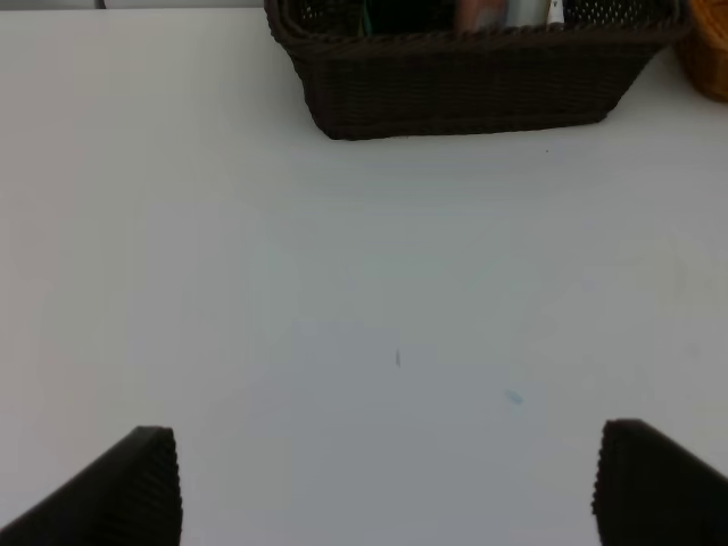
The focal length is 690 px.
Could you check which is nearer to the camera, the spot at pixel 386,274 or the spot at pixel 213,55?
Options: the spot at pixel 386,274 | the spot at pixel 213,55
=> the spot at pixel 386,274
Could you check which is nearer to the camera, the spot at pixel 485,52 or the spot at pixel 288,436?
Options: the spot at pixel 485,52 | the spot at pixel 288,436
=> the spot at pixel 288,436
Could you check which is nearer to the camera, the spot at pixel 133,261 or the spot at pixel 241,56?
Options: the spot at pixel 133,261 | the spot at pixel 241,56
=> the spot at pixel 133,261
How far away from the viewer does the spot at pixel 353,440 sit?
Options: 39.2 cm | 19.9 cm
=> 39.2 cm
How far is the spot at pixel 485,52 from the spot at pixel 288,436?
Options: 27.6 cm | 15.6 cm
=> 27.6 cm
